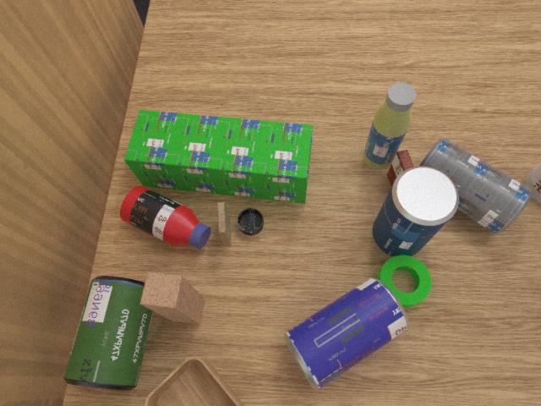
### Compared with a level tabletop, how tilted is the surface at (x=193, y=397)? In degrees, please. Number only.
0

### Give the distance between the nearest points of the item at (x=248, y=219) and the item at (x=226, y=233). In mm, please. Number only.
11

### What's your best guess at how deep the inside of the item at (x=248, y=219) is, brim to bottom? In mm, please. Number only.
12

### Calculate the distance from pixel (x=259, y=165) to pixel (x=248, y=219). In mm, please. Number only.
85

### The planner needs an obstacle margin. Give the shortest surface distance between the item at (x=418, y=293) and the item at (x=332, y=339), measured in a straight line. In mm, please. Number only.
6

